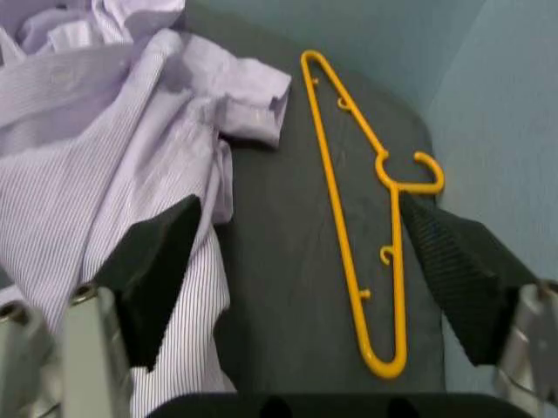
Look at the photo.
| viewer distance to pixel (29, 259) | 7 inches. |
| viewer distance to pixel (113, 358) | 3 inches. |
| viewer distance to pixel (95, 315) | 3 inches. |
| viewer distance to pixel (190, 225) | 5 inches. |
